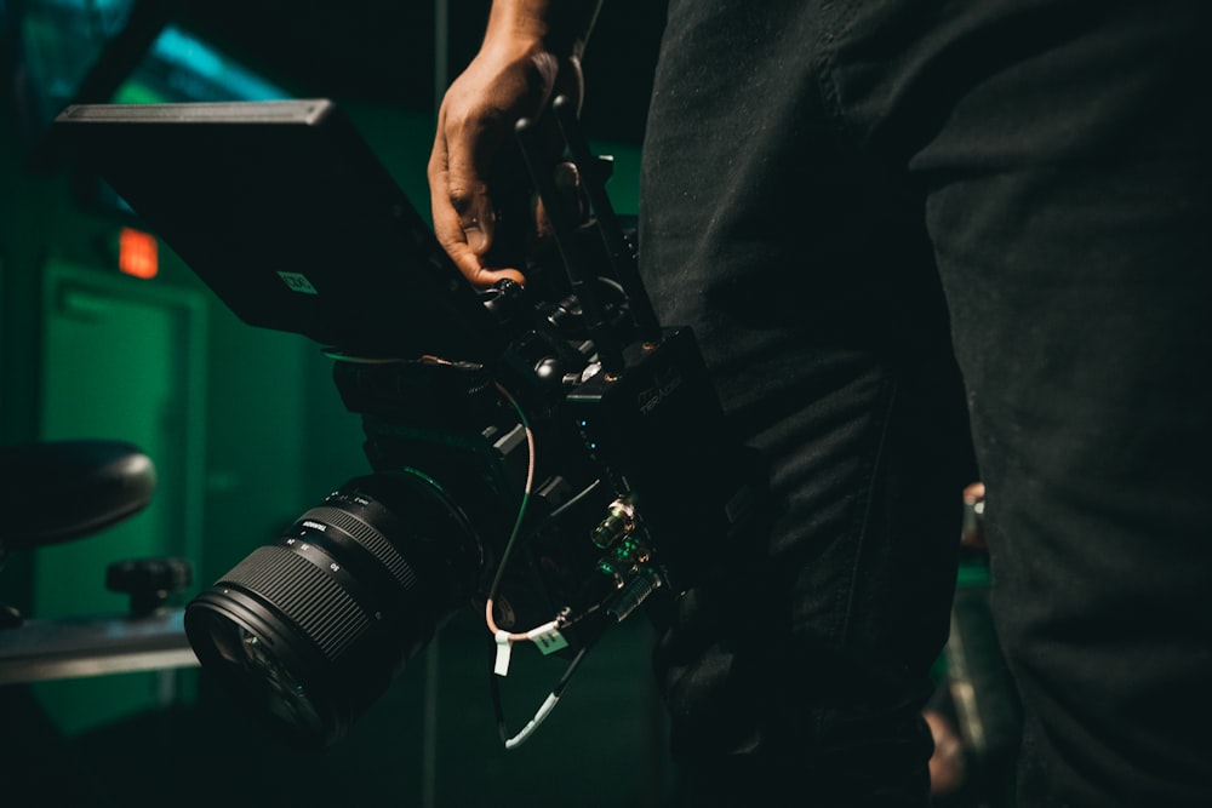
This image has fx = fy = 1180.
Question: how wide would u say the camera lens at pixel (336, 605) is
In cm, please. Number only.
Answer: 7.6

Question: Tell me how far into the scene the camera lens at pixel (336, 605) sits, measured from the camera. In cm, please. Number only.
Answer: 48.4

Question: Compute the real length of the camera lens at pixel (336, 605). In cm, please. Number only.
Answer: 12.4

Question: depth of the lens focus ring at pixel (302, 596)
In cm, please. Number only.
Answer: 48.2

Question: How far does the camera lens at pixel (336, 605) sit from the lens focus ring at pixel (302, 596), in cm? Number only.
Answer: 1.4

